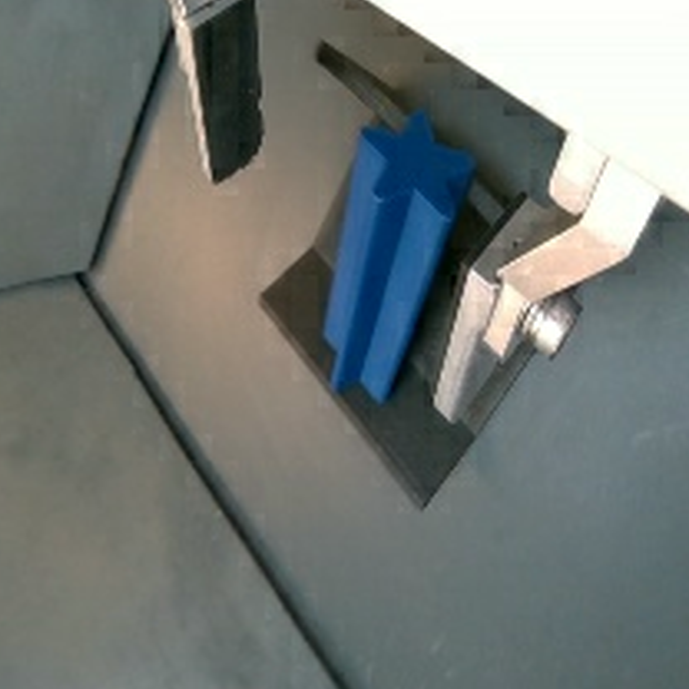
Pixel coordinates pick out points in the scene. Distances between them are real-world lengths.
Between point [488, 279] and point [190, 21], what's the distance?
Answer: Around 3.5 inches
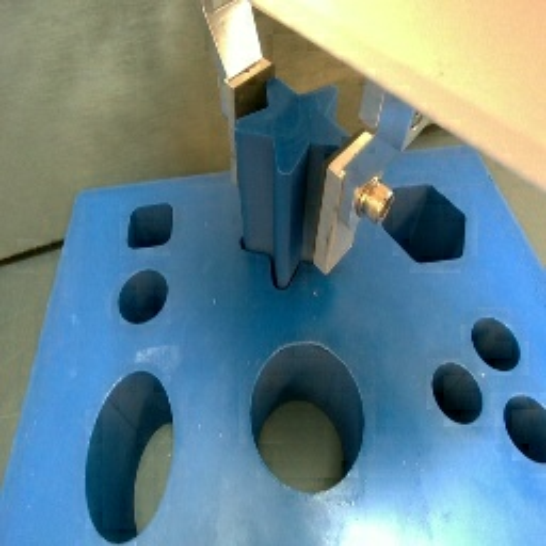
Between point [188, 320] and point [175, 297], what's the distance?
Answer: Around 0.5 inches
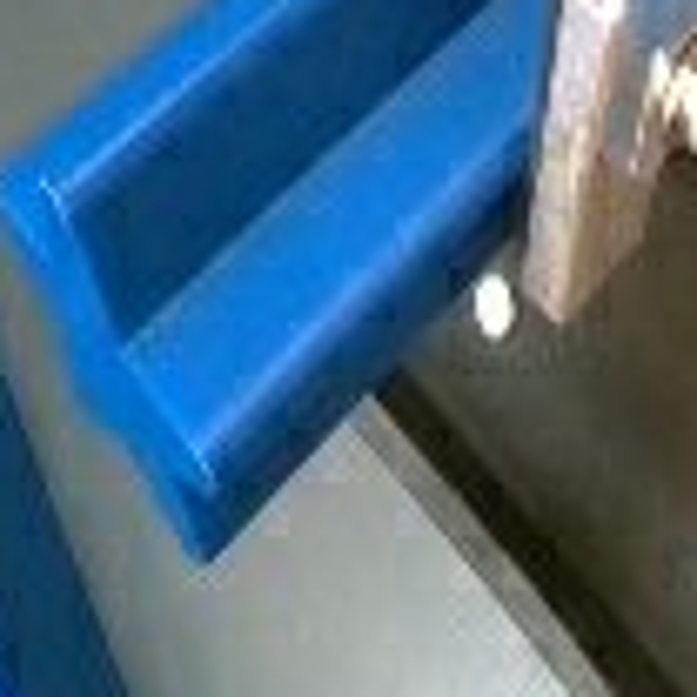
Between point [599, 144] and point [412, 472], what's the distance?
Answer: Around 4.5 inches
